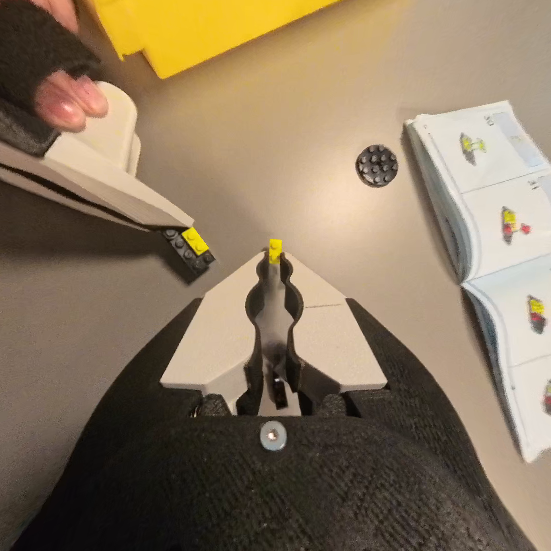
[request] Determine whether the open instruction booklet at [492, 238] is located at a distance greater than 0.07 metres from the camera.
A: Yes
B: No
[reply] A
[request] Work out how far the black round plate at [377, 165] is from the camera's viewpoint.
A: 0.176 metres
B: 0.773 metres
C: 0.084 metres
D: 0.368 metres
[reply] A
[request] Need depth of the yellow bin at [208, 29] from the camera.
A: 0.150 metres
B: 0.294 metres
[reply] A
